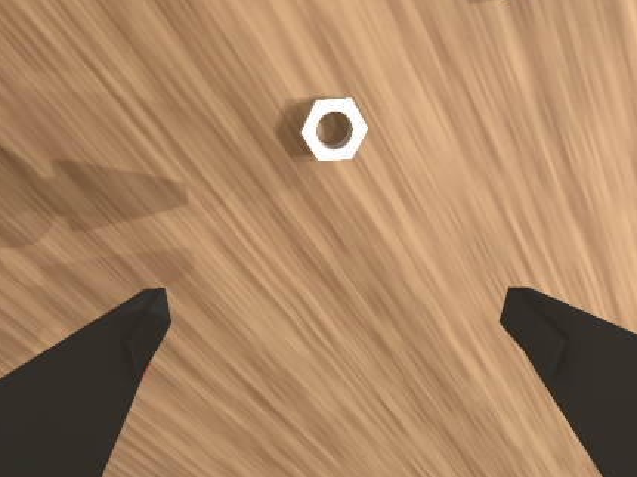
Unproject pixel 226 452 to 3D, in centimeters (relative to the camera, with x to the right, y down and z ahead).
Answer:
(-8.8, 20.6, 32.1)

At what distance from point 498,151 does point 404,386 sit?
198 mm

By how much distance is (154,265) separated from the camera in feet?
0.780

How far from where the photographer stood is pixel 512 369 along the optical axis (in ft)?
0.962

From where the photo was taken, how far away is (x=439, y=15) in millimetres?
189

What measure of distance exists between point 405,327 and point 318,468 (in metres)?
0.184

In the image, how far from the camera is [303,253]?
24.0 centimetres

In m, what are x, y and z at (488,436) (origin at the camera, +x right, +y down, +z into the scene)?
(0.156, 0.184, 0.326)

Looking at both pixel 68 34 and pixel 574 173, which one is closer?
pixel 68 34

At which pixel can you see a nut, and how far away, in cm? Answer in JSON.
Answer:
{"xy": [355, 129], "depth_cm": 19.3}

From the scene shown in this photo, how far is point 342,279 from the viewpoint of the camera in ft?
0.822

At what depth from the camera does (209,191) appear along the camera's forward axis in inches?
8.61

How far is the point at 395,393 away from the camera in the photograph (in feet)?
0.980

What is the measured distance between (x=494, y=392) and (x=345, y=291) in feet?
0.549

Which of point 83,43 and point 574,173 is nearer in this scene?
point 83,43

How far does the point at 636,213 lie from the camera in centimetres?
24.1

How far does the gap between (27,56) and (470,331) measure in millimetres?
341
